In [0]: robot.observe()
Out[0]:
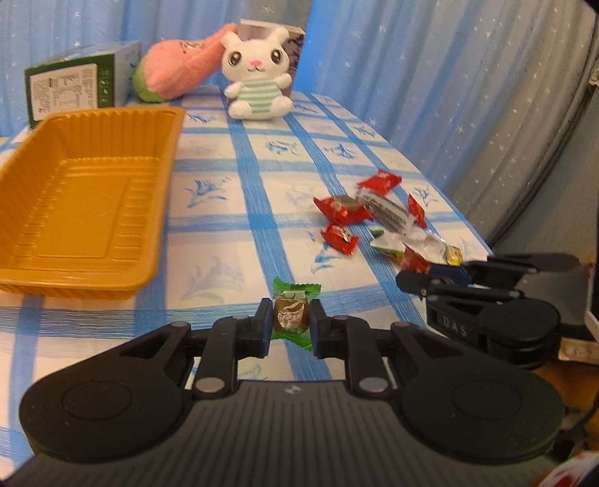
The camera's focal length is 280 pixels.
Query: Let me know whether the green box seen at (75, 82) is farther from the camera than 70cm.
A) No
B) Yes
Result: A) No
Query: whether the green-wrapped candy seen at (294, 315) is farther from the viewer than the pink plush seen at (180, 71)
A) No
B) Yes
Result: A) No
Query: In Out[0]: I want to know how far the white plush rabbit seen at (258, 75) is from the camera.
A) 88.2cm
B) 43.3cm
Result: B) 43.3cm
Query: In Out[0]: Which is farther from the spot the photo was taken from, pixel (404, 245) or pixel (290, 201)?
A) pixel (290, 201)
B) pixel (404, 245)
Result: A) pixel (290, 201)
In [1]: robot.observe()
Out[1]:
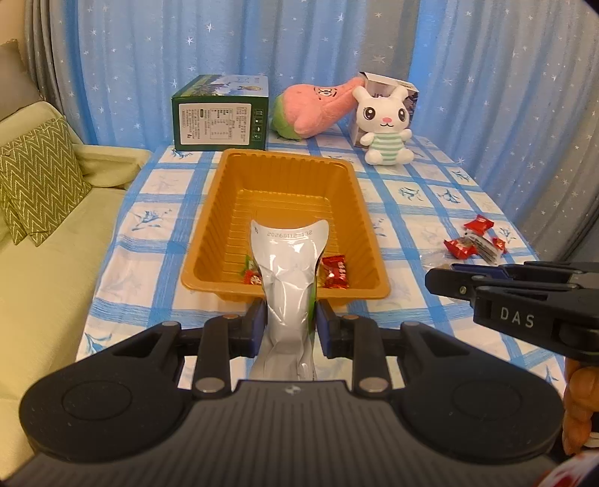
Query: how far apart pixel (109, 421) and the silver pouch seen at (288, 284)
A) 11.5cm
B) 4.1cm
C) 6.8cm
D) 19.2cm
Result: A) 11.5cm
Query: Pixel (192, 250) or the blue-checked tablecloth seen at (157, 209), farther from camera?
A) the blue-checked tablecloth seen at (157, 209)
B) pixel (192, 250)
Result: A) the blue-checked tablecloth seen at (157, 209)
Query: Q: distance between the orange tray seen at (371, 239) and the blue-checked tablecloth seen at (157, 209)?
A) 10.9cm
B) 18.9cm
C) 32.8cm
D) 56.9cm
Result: C) 32.8cm
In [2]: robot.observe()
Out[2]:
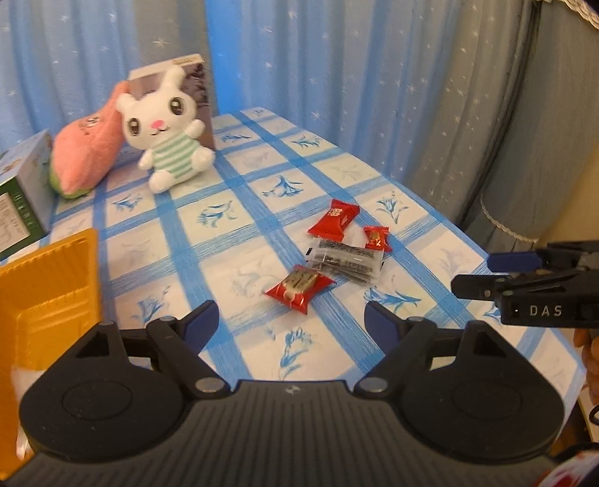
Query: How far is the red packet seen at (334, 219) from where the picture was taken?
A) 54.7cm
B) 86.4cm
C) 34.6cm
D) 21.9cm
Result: C) 34.6cm
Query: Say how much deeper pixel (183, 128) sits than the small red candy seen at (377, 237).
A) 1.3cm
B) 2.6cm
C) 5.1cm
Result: C) 5.1cm
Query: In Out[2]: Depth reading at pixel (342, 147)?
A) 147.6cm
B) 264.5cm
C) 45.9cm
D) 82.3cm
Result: D) 82.3cm
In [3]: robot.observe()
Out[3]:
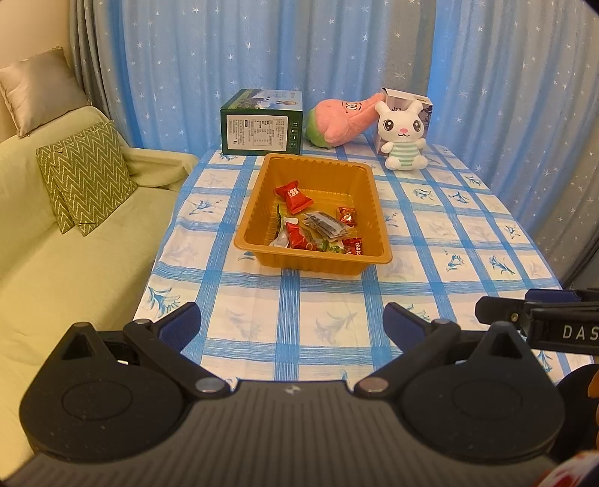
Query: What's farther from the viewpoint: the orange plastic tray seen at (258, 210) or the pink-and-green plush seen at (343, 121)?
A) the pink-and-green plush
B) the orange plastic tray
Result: A) the pink-and-green plush
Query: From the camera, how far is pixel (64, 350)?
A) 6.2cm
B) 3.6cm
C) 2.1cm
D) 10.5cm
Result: A) 6.2cm
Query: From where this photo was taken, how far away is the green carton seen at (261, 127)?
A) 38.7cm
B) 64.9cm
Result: B) 64.9cm
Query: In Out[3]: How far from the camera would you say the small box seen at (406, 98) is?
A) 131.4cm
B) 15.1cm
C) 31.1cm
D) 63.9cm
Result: D) 63.9cm
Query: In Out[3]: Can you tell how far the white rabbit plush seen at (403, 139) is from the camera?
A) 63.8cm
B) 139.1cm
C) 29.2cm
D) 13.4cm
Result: A) 63.8cm
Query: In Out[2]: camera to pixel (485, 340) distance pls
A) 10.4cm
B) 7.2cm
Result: B) 7.2cm
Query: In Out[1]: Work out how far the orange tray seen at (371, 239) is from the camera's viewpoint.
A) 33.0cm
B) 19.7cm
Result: A) 33.0cm
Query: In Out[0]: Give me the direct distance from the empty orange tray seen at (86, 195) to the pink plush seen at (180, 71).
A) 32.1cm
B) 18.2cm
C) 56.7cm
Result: A) 32.1cm
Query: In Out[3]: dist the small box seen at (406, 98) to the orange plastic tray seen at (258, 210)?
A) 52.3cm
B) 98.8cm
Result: A) 52.3cm
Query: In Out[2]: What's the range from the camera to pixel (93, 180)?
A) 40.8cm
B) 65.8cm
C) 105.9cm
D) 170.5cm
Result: A) 40.8cm
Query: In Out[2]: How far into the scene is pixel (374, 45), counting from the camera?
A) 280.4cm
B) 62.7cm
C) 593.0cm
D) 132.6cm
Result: B) 62.7cm
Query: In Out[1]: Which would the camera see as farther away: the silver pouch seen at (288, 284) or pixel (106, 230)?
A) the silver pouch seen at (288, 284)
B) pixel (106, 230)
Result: B) pixel (106, 230)
